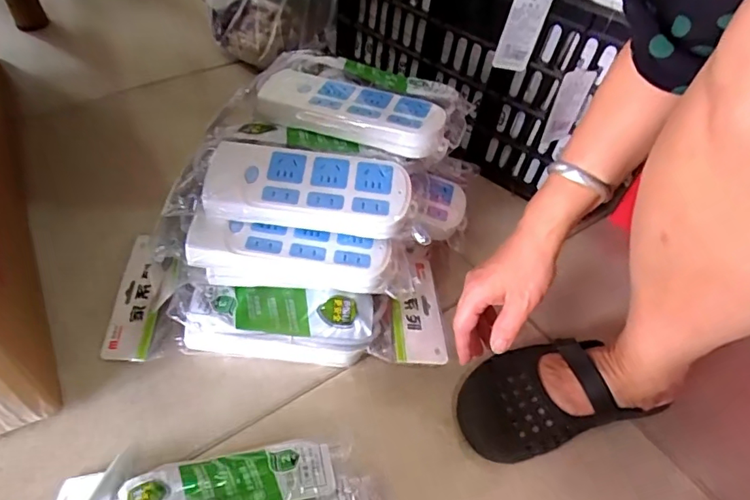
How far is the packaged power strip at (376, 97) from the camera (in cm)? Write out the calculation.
Endpoints: (261, 78), (465, 130)
Real span ≈ 22.4 cm
Span in the image = √((465 − 261)² + (130 − 78)²) = 211 px
Focal length ≈ 520 px
Distance = focal length × real span / span in the image = 520 × 22.4 / 211 = 55.2 cm
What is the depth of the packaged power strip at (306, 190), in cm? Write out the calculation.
Endpoints: (204, 178), (410, 204)
Real span ≈ 20.0 cm
Span in the image = √((410 − 204)² + (204 − 178)²) = 208 px
Distance = focal length × real span / span in the image = 520 × 20.0 / 208 = 50.0 cm
